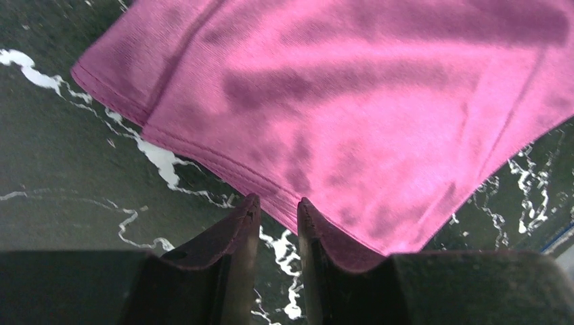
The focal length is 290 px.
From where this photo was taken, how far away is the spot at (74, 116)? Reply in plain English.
It's about 11.5 cm away.
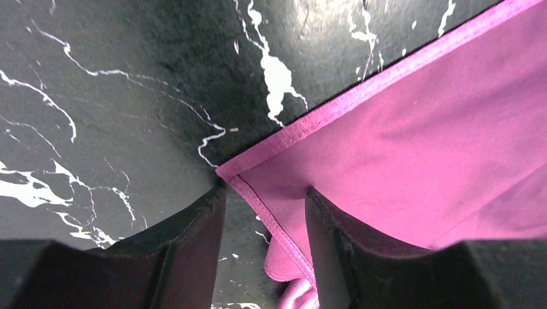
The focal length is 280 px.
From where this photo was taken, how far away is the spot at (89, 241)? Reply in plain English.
It's about 15.9 cm away.
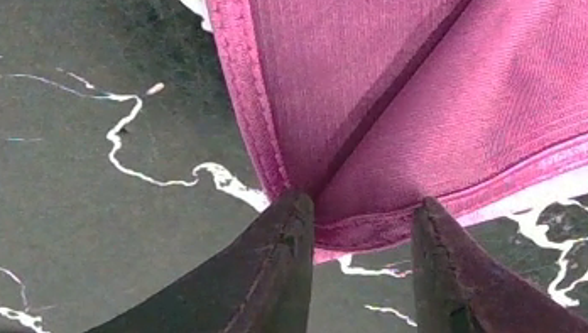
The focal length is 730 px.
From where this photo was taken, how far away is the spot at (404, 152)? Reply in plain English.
It's about 15.0 cm away.
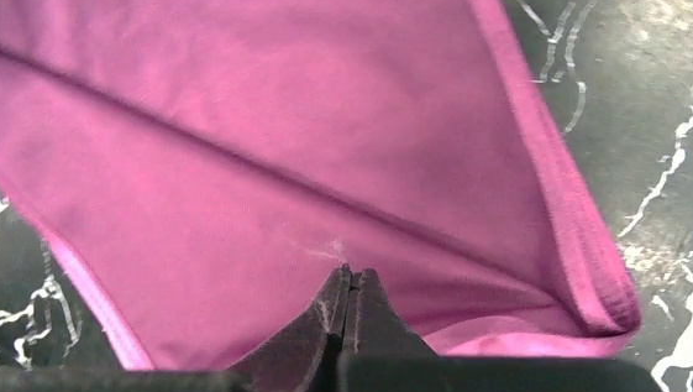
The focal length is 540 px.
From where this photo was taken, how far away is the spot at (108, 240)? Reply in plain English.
It's about 26.6 cm away.
